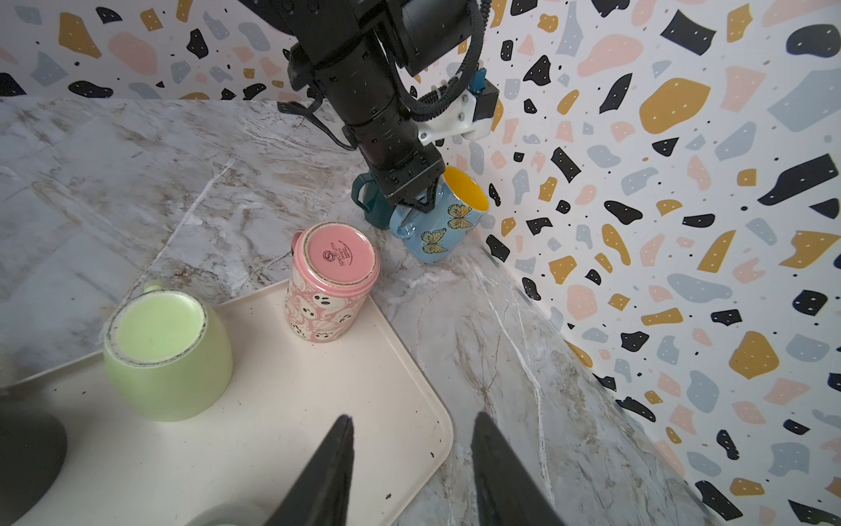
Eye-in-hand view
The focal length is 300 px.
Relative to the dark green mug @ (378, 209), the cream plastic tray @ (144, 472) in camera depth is closer.
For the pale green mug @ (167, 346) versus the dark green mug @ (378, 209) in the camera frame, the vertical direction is down.
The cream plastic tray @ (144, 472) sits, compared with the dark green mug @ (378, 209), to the left in the photo.
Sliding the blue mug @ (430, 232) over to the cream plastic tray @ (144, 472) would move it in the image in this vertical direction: down.
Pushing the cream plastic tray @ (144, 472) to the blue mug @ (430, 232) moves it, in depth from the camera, farther
